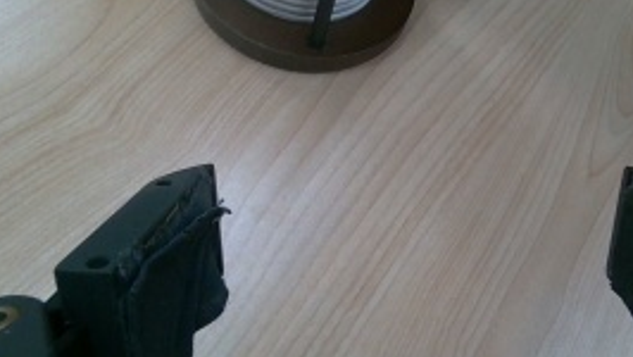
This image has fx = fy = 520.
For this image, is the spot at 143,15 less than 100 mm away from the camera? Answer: No
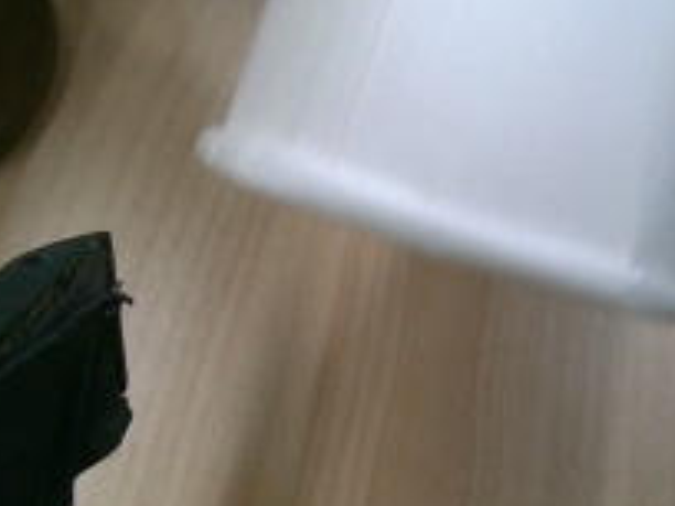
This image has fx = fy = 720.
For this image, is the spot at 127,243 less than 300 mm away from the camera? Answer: Yes
